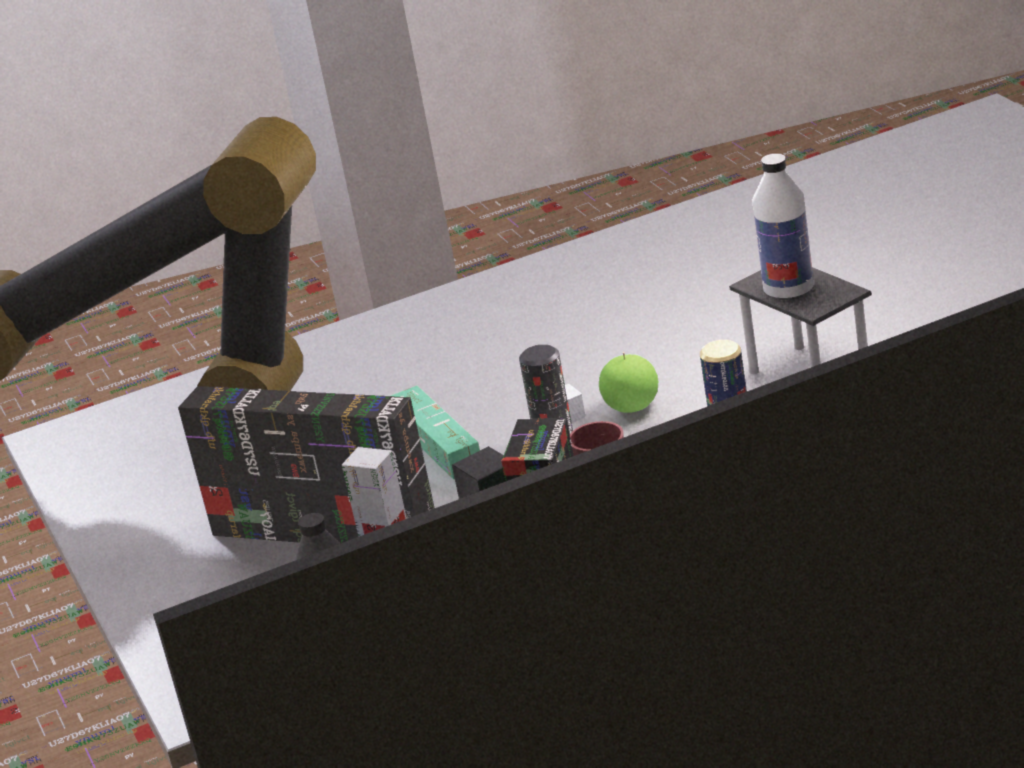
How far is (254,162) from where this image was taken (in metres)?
2.904

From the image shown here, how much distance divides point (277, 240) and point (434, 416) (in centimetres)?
32.3

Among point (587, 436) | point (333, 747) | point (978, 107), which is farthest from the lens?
point (978, 107)

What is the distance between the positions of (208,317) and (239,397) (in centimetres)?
243.0

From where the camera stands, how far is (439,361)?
3.333m

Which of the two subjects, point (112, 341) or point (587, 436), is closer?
point (587, 436)

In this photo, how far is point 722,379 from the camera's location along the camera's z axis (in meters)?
2.945

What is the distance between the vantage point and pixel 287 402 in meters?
2.890

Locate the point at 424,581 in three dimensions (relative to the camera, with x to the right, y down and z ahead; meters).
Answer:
(-0.086, 0.194, 2.295)

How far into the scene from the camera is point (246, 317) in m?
3.051

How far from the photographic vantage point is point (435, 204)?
463.2 centimetres

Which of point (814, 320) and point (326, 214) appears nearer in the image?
point (814, 320)

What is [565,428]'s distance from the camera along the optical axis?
9.061 ft

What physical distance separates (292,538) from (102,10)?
255.2 centimetres

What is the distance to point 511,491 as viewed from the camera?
2.294m

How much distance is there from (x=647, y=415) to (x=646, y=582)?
2.357ft

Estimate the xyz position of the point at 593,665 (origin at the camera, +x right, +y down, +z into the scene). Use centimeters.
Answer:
(8.4, 29.1, 242.2)

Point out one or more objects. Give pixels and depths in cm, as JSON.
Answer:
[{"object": "can", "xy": [544, 383], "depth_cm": 301.5}, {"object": "bottle", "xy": [782, 232], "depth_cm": 300.1}]
